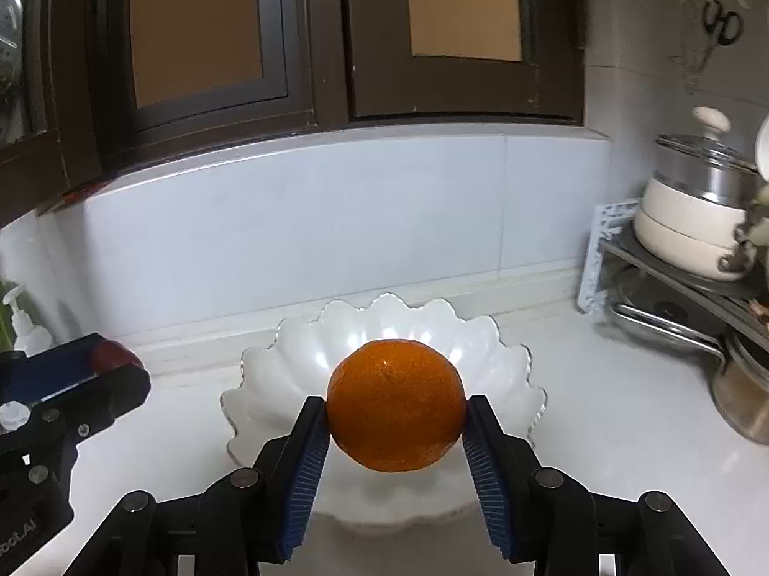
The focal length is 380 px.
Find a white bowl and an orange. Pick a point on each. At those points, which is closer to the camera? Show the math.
White bowl: pixel (288, 372), depth ≈ 39.2 cm
Orange: pixel (395, 406), depth ≈ 10.4 cm
Comparison: 10.4 < 39.2
Closer: orange
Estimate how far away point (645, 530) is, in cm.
5.5
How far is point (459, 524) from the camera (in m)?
0.271
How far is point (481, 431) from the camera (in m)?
0.099
